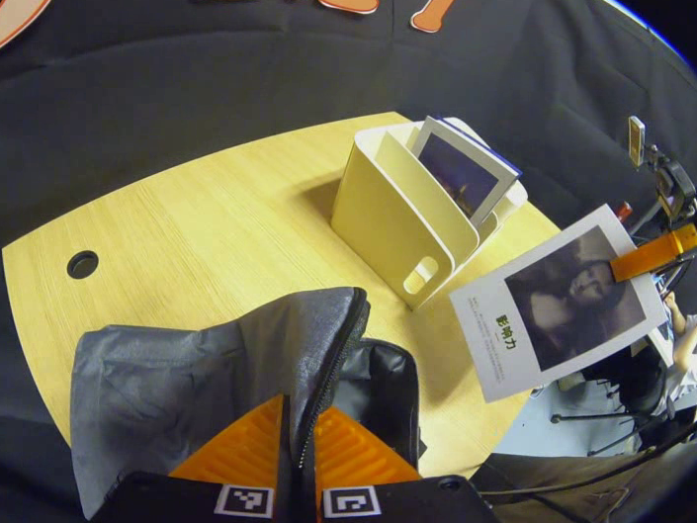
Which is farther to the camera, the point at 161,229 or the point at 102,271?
the point at 161,229

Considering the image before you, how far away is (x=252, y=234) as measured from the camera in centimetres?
49.3

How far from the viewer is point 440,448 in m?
0.36

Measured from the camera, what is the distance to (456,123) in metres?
0.61

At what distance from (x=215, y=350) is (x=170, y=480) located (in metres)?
0.31

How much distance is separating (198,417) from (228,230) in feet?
1.08

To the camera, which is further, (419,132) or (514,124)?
(514,124)

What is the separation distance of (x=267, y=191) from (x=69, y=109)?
1.288 ft

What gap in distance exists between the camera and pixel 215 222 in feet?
1.59

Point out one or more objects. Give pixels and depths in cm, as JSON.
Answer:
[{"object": "grey schoolbag", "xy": [173, 389], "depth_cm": 28.3}, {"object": "wooden table", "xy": [213, 220], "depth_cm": 48.7}, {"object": "cream bookshelf", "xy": [400, 220], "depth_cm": 42.4}]

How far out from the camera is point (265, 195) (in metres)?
0.56

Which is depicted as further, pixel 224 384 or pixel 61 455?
pixel 61 455

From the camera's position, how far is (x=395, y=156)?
18.67 inches

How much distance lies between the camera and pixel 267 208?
0.54m

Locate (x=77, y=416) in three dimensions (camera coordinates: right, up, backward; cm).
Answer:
(-28.4, -19.3, -20.6)

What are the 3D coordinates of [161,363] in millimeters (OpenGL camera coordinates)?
(-208, -132, -296)

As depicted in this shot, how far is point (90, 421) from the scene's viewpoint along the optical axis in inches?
8.30

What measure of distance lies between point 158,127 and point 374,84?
1.847 ft
